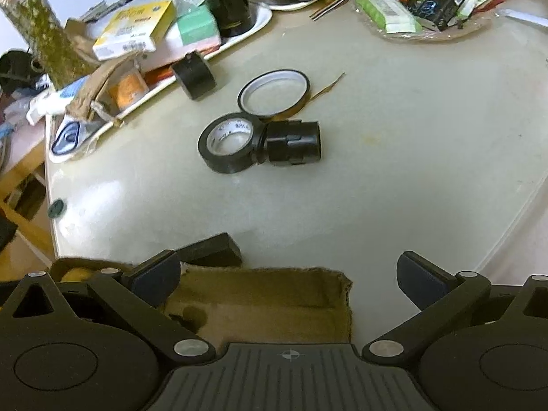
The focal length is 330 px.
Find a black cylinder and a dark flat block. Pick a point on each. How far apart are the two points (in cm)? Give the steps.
Black cylinder: pixel (195, 74), depth ~ 39.3 cm
Dark flat block: pixel (210, 249), depth ~ 25.3 cm
Difference across the image ~ 19.3 cm
Depth difference = 39.3 - 25.3 = 14.0 cm
Straight-line distance = sqrt(difference across the image**2 + depth difference**2) = sqrt(19.3**2 + 14.0**2) = 23.8 cm
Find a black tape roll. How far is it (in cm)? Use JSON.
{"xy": [232, 143], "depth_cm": 36.3}
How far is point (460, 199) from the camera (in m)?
0.265
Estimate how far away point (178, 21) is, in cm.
46.6
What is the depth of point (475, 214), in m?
0.254
